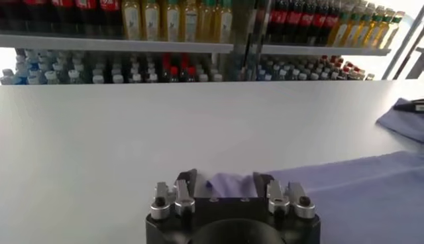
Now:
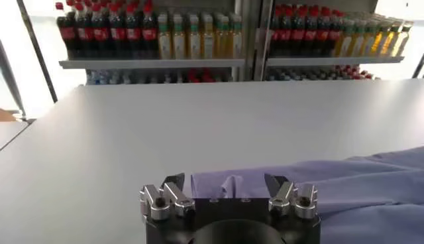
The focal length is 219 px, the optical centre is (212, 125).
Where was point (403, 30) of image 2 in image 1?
[394, 21]
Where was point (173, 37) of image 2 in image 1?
[143, 10]
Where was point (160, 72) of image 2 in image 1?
[125, 55]
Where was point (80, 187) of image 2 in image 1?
out of view
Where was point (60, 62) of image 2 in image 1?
out of view
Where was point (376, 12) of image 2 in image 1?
out of view
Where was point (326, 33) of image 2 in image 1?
[323, 18]
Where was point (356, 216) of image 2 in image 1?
out of view
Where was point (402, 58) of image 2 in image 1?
[389, 50]
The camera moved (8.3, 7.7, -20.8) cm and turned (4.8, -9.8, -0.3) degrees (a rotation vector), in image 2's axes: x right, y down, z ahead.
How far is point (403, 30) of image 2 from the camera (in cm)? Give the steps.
Match in image 1: (394, 21)
Lens distortion: small
Corrected for the turn = (394, 21) rotated by (-4.8, 9.8, 0.3) degrees = (460, 28)
Disparity in x = 460 - 403 = 57 px
Pixels from centre = 460 - 212 = 248 px
Depth = (focal length * move right - pixels from centre * move ahead) / disparity = (219 * 8.3 - 248 * (-20.8)) / 57 = (1817.7 - (-5158.4)) / 57 = 6976.1 / 57 = 122.4 cm
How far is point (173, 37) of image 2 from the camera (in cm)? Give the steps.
Match in image 1: (143, 10)
Lens distortion: small
Corrected for the turn = (143, 10) rotated by (-4.8, 9.8, 0.3) degrees = (185, 36)
Disparity in x = 185 - 173 = 12 px
Pixels from centre = 185 - 212 = -27 px
Depth = (focal length * move right - pixels from centre * move ahead) / disparity = (219 * 8.3 - (-27) * (-20.8)) / 12 = (1817.7 - 561.6) / 12 = 1256.1 / 12 = 104.7 cm
